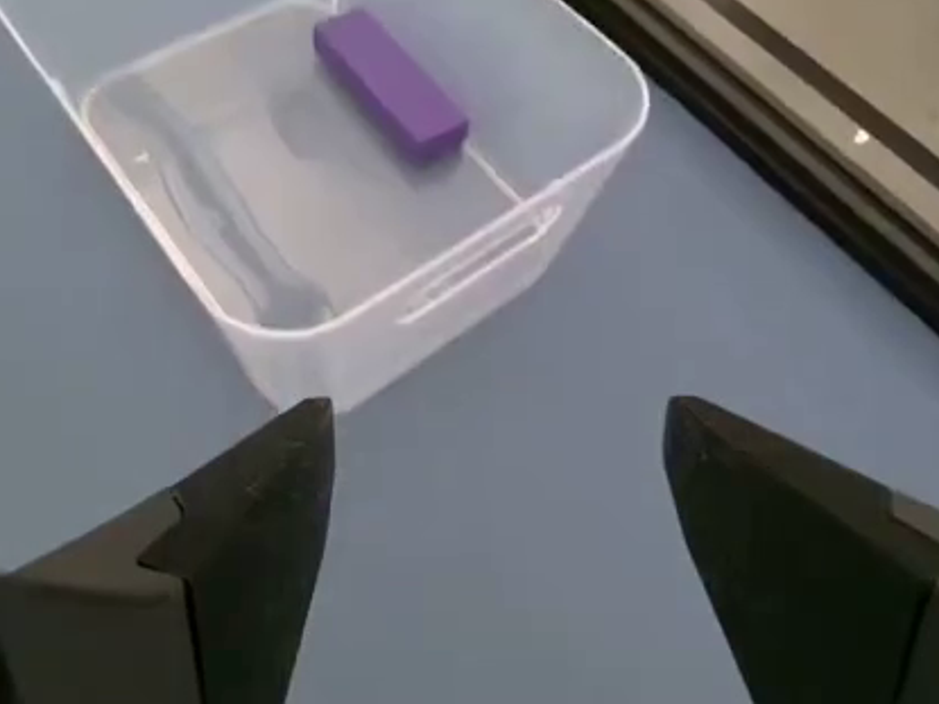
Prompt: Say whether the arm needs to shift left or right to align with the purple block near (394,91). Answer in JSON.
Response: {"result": "left"}

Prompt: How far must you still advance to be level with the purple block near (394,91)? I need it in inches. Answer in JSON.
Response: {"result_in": 7.7}

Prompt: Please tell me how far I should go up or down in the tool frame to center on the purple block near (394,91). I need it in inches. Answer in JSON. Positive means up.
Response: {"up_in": 1.3}

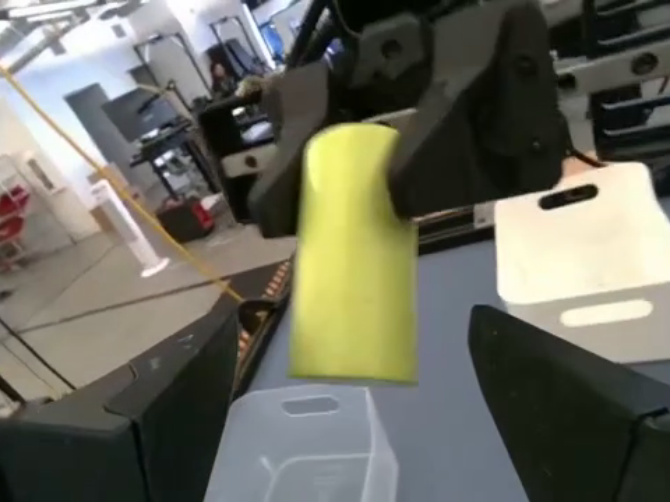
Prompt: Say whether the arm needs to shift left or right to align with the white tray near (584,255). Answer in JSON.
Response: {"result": "right"}

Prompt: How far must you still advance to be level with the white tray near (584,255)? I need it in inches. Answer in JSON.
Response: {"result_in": 13.2}

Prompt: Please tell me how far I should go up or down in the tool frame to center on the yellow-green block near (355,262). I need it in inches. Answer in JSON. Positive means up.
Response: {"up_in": 0.8}

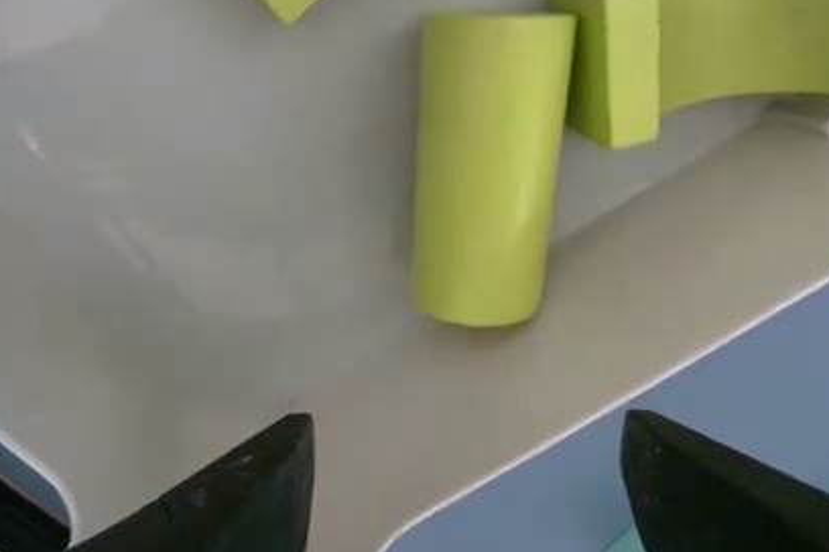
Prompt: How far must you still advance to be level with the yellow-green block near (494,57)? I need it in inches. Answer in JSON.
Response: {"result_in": 1.2}

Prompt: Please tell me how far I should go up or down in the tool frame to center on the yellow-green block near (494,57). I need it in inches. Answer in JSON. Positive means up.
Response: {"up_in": 2.4}

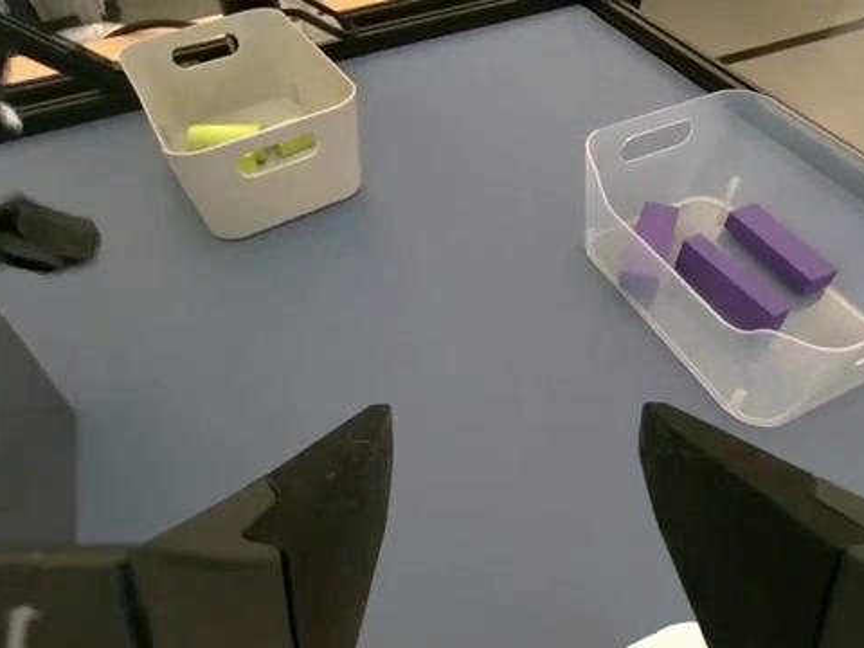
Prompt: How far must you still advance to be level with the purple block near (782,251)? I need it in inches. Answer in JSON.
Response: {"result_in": 10.6}

